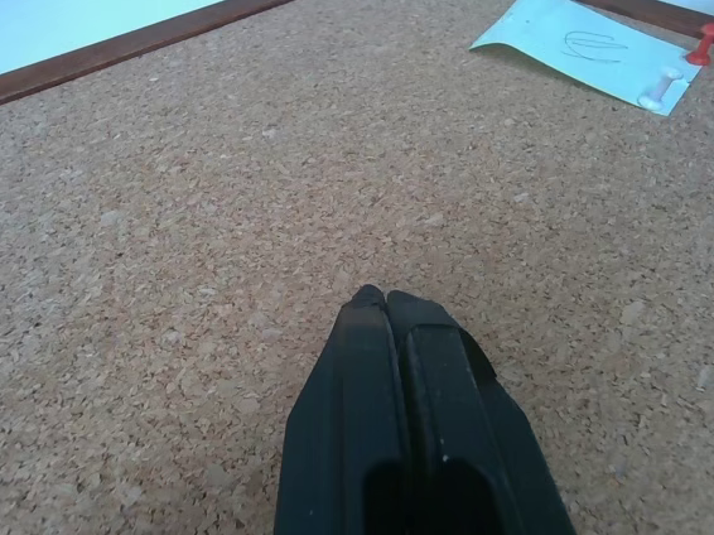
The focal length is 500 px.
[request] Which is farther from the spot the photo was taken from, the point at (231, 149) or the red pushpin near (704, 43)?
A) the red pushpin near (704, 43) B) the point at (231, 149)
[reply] A) the red pushpin near (704, 43)
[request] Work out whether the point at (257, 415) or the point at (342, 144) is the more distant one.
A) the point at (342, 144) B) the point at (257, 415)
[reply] A) the point at (342, 144)
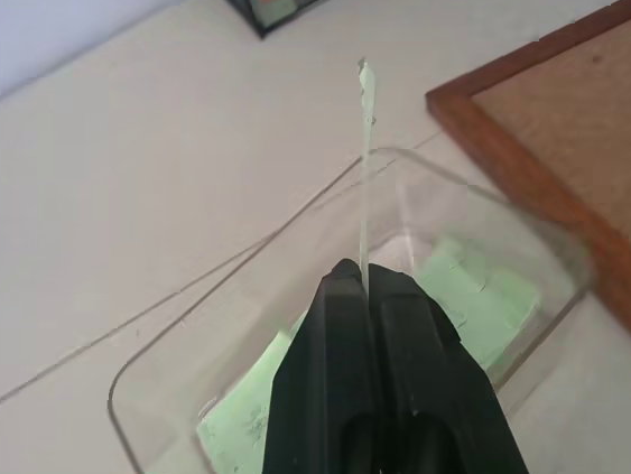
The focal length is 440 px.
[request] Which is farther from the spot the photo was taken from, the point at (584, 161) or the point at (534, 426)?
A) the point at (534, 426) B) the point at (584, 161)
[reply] B) the point at (584, 161)
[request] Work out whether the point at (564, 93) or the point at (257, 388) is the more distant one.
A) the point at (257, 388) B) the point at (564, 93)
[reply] B) the point at (564, 93)
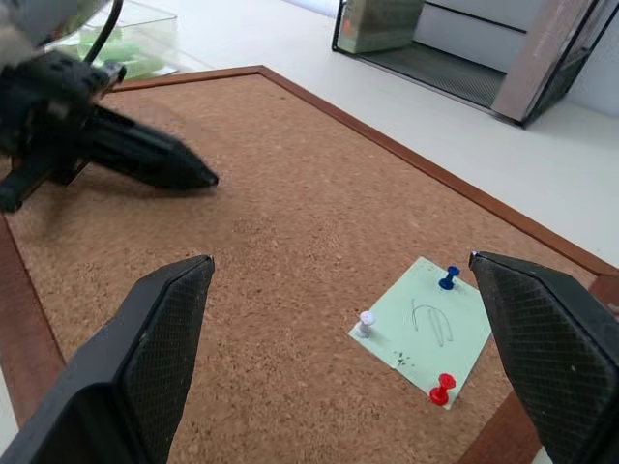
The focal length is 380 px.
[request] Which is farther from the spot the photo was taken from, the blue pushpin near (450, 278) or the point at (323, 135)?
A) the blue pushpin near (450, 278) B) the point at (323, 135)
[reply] B) the point at (323, 135)
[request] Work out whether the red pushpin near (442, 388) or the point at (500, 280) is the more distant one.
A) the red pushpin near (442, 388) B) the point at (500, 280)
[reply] A) the red pushpin near (442, 388)
